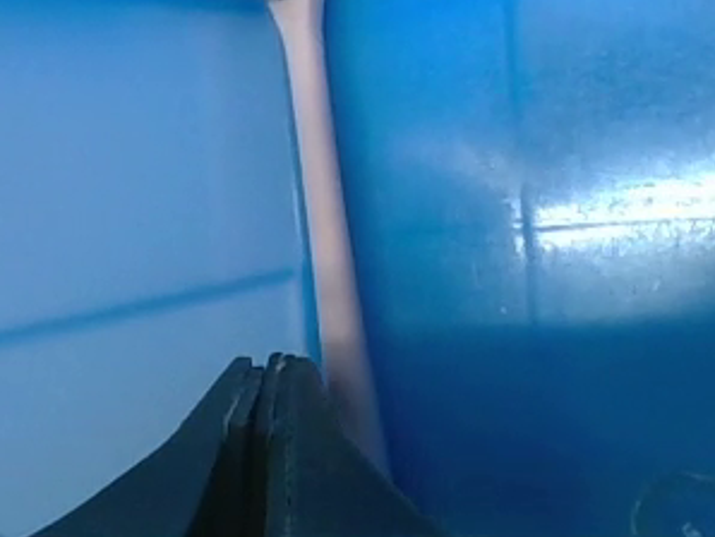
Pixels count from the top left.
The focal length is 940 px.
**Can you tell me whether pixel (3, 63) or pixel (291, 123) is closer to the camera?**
pixel (3, 63)

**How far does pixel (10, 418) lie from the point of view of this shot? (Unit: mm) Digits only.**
118

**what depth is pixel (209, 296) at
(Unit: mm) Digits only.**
146

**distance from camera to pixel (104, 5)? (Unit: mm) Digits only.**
129

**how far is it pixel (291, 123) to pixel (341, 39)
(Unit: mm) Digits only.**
18

